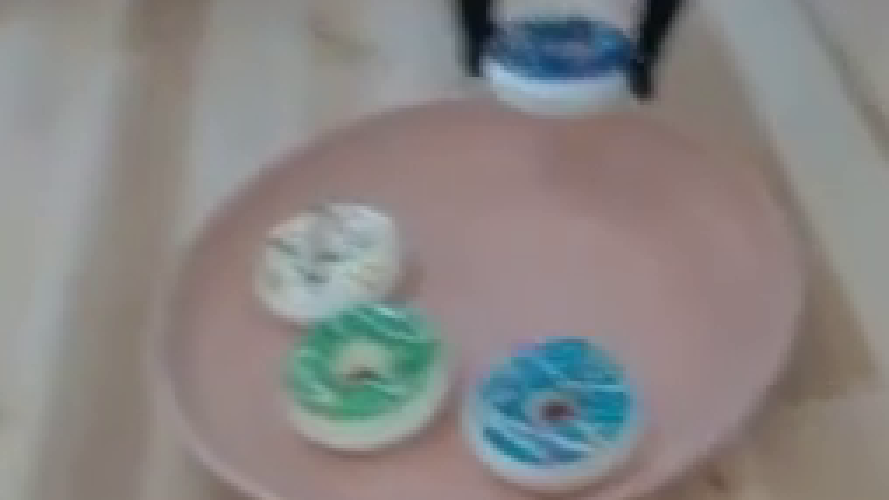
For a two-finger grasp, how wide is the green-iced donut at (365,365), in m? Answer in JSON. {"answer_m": 0.047}
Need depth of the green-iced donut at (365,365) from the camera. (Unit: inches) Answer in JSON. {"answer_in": 13.2}
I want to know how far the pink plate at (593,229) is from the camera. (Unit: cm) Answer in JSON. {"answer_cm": 38.3}
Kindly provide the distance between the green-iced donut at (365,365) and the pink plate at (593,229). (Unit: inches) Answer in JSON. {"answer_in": 3.9}
